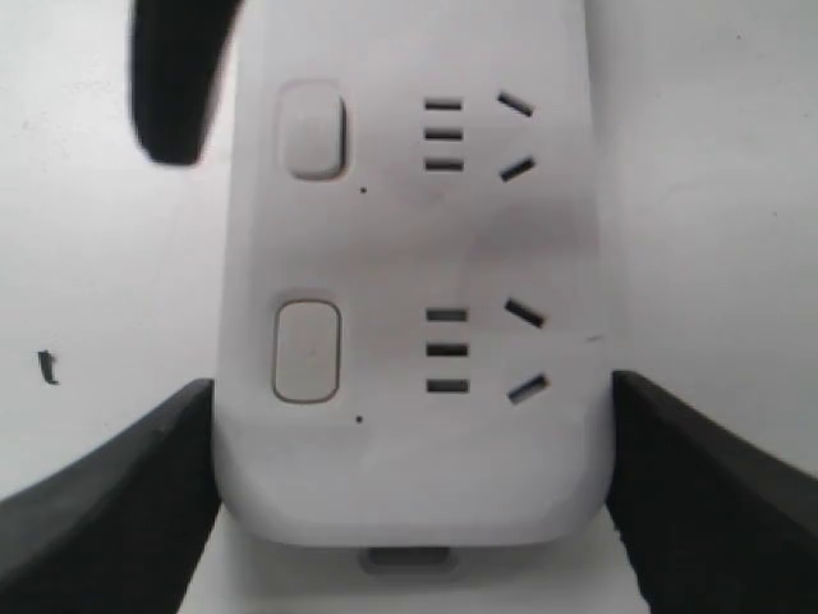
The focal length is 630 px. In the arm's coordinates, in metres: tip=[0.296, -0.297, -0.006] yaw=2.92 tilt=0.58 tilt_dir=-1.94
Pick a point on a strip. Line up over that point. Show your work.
Strip: at (409, 256)
Going straight down, the gripper lands at: (415, 446)
Gap right in the image: about -0.004 m
Gap up in the image: about 0.032 m
Image right, in the arm's axes = (cos(yaw), sin(yaw)) = (cos(2.92), sin(2.92)) = (-0.976, 0.220)
Image up, in the arm's axes = (-sin(yaw), cos(yaw)) = (-0.220, -0.976)
Move = gap right * image right + gap up * image up = -0.004 * (-0.976, 0.220) + 0.032 * (-0.220, -0.976) = (-0.003, -0.032) m
New position = tip + move = (0.296, -0.297) + (-0.003, -0.032) = (0.293, -0.329) m
Distance to move = sqrt((-0.003)^2 + (-0.032)^2) = 0.032 m
Lined up before moving (within 0.02 m)? 0.032 >= 0.02, so no
